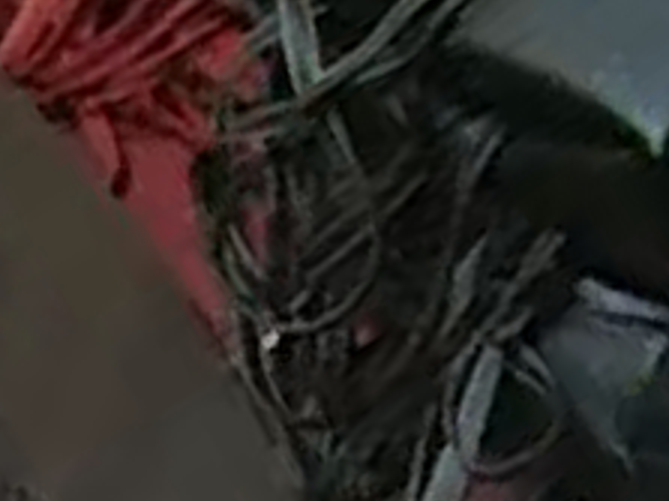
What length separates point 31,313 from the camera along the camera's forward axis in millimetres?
1150

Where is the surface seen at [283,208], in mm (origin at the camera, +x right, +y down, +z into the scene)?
(-23, -19, 973)

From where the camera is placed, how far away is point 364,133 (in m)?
0.941

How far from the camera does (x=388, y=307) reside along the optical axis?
961mm

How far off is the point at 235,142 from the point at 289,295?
2.91 inches

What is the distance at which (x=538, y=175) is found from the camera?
0.920 meters

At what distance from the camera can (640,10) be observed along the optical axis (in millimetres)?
818

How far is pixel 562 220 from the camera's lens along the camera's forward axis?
0.921 m

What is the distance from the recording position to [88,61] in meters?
1.417

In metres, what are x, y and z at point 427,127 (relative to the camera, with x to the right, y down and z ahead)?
(0.041, -0.054, 0.934)

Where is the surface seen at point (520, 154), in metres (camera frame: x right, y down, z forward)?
(0.081, -0.042, 0.922)

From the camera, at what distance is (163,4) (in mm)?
1378

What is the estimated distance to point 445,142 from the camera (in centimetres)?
93.3
